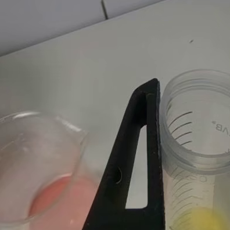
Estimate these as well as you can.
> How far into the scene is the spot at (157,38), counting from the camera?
The depth is 17 inches.
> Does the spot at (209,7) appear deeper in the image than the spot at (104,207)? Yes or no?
yes
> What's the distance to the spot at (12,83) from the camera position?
The spot at (12,83) sits about 17 inches away.
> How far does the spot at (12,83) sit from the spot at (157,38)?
It comes to 7 inches.
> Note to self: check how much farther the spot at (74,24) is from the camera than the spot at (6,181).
Around 5 inches deeper.
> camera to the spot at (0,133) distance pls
The camera is 11 inches from the spot at (0,133).
